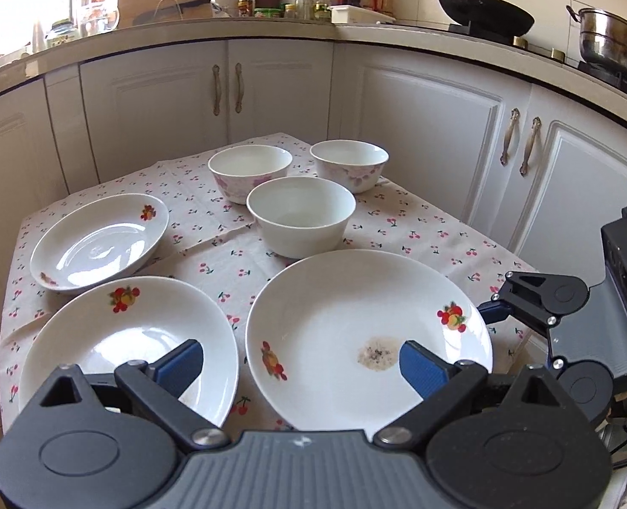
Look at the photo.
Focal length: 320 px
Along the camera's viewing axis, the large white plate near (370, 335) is 0.24 m out.
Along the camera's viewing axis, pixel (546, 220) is 0.59 m out.
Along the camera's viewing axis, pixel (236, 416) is 0.19 m out.
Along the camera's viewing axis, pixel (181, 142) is 0.75 m out.
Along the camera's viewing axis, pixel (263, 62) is 0.77 m out.
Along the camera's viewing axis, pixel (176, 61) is 0.62 m out.
